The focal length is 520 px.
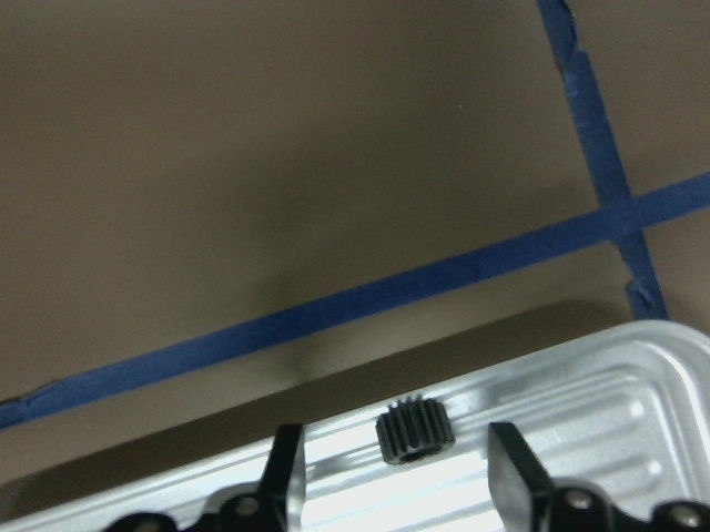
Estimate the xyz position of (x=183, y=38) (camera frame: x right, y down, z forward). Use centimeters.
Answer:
(-5.6, -7.4, 16.6)

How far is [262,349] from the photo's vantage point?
0.548 feet

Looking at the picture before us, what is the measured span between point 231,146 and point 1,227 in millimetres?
82

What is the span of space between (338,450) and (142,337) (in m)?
0.07

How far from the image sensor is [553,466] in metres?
0.16

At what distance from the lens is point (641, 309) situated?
0.16m

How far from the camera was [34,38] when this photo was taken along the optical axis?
169mm

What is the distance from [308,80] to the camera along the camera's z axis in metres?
0.16

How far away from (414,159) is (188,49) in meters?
0.08

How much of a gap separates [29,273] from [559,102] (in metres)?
0.18

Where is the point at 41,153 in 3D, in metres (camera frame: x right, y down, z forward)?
(-0.104, -0.037, 0.170)

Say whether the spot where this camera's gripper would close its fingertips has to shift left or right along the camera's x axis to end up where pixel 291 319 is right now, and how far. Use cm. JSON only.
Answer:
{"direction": "left", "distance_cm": 3.3}

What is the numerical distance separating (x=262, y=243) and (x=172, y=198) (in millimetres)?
33

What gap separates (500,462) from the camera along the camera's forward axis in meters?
0.14

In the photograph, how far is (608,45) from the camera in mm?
159

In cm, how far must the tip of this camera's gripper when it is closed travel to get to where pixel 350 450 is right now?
1.5

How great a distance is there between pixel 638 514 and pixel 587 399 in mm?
40

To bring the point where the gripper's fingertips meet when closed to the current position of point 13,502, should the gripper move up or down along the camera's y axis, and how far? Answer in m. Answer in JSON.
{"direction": "down", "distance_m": 0.023}

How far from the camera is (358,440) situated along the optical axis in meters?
0.16

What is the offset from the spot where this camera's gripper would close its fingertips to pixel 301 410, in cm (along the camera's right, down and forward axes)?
(-3.0, -1.1, 0.7)

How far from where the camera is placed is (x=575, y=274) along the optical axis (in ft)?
0.53

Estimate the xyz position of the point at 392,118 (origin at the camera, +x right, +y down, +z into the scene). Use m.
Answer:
(0.011, -0.047, 0.163)
